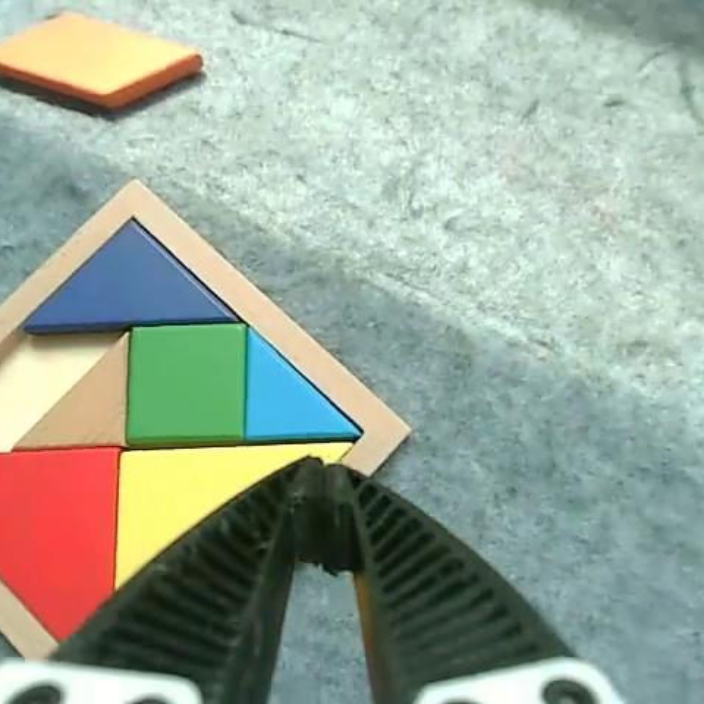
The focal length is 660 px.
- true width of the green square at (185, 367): 3.5 cm.
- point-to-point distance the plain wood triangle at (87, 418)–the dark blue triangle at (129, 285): 4.2 cm.
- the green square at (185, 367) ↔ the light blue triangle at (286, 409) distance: 3.3 cm.
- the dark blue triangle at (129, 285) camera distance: 20.5 cm.
